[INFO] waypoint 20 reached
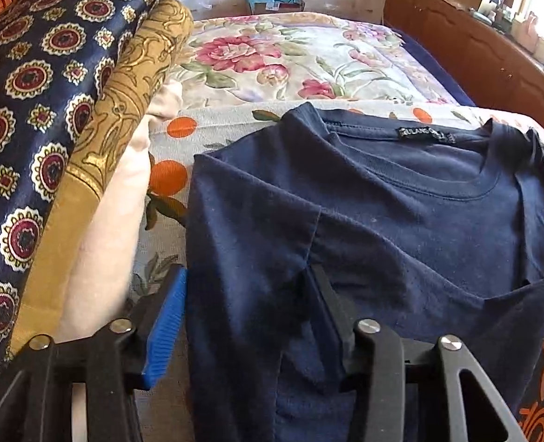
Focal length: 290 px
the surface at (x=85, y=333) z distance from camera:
8.3 cm
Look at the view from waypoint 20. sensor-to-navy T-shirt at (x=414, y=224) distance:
14.7 cm
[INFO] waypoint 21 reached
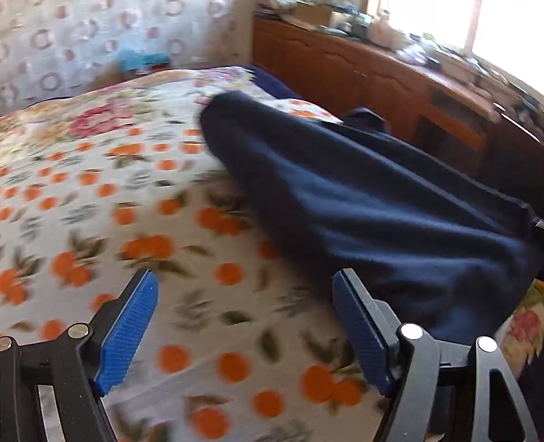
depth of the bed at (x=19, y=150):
66.3 cm
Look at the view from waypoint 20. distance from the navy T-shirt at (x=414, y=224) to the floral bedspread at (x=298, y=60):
76.2 cm
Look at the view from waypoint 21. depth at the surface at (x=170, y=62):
160.3 cm
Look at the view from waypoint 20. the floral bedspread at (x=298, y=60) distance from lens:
74.8 cm
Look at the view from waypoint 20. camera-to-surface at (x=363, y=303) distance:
11.9 cm
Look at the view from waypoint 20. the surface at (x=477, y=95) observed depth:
111.9 cm
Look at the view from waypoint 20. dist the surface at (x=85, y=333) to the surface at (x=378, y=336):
9.8 cm
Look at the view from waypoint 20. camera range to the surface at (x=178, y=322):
9.9 cm
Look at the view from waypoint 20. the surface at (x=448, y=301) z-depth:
12.3 cm
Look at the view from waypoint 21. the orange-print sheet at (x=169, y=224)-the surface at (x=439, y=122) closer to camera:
the orange-print sheet at (x=169, y=224)
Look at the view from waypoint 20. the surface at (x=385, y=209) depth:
14.7 cm
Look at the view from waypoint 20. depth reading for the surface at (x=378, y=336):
7.3 cm
